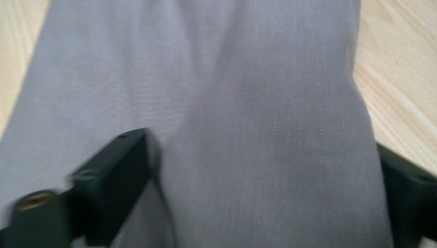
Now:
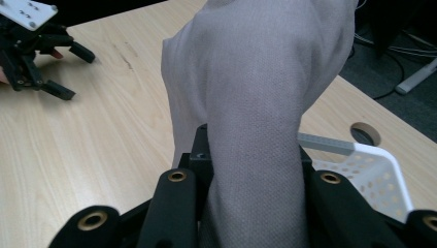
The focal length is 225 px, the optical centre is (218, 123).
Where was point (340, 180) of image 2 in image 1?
on the gripper
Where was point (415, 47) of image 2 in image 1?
out of view
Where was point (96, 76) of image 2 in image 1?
out of view
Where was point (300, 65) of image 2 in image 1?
moved
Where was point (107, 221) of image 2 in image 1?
on the gripper
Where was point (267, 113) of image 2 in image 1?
moved
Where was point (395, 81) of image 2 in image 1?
out of view
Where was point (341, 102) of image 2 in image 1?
out of view
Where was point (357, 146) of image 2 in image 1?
out of view
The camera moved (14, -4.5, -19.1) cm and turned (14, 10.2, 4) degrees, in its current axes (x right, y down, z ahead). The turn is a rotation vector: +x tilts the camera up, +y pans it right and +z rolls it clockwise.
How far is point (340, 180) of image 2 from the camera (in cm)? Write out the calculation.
Match in image 1: it moves with the camera, so can't triangulate
Depth by eye ≈ 6.8 cm
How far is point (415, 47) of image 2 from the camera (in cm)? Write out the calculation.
Match in image 1: out of view, so can't triangulate
Depth by eye ≈ 169.6 cm
